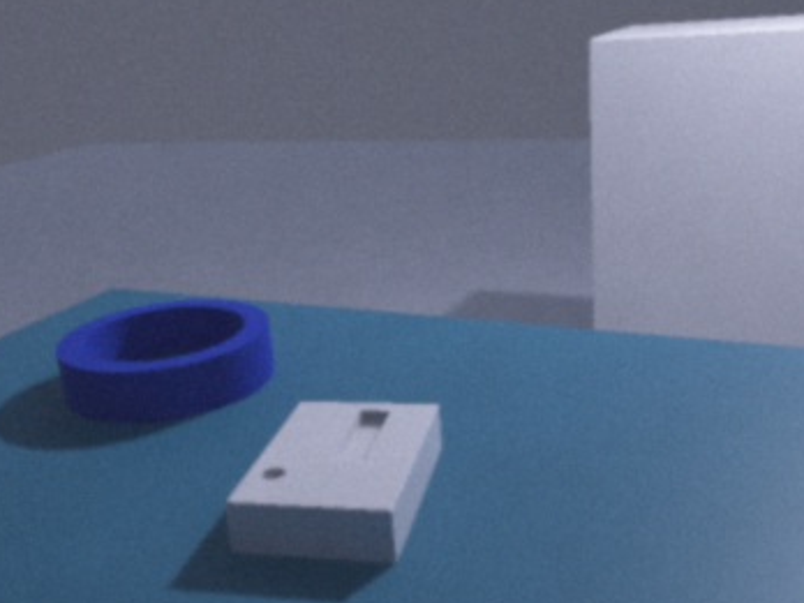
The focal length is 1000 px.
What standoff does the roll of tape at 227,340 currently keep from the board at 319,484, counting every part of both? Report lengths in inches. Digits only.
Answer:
2.3
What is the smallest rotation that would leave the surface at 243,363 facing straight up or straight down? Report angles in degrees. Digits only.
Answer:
90
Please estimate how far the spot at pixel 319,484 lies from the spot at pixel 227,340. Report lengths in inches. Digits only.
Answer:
5.5
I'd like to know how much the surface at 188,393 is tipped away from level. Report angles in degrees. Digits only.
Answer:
90
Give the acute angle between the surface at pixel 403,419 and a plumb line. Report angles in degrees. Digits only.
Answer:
90
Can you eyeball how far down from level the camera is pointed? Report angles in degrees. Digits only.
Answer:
18
